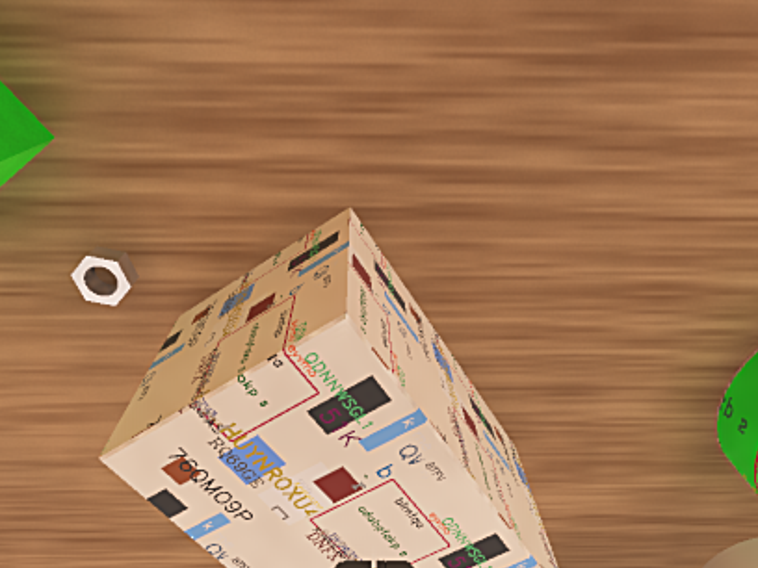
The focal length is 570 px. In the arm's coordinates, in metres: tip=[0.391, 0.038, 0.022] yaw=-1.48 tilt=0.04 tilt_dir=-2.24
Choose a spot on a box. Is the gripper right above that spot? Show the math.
Box: at (337, 444)
Spot straight below the gripper: (372, 493)
Offset right in the picture ≈ -0.008 m
Offset up in the picture ≈ 0.016 m
Picture right, in the arm's axes = (cos(yaw), sin(yaw)) = (cos(-1.48), sin(-1.48)) = (0.091, -0.996)
Picture up, in the arm's axes = (-sin(yaw), cos(yaw)) = (0.996, 0.091)
Move = offset right × picture right + offset up × picture up = -0.008 × (0.091, -0.996) + 0.016 × (0.996, 0.091) = (0.015, 0.009) m
Goal = tip + move = (0.391, 0.038) + (0.015, 0.009) = (0.406, 0.047) m
Length of the move = √(0.015² + 0.009²) = 0.017 m
Lined up (within 0.02 m)? 0.017 < 0.02, so yes
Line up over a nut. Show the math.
Nut: at (97, 284)
Spot straight below the gripper: (372, 493)
Offset right in the picture ≈ -0.089 m
Offset up in the picture ≈ 0.027 m
Picture right, in the arm's axes = (cos(yaw), sin(yaw)) = (cos(-1.48), sin(-1.48)) = (0.091, -0.996)
Picture up, in the arm's axes = (-sin(yaw), cos(yaw)) = (0.996, 0.091)
Move = offset right × picture right + offset up × picture up = -0.089 × (0.091, -0.996) + 0.027 × (0.996, 0.091) = (0.019, 0.091) m
Goal = tip + move = (0.391, 0.038) + (0.019, 0.091) = (0.410, 0.129) m
Length of the move = √(0.019² + 0.091²) = 0.093 m
Lined up already (within 0.02 m)? 0.093 ≥ 0.02, so no
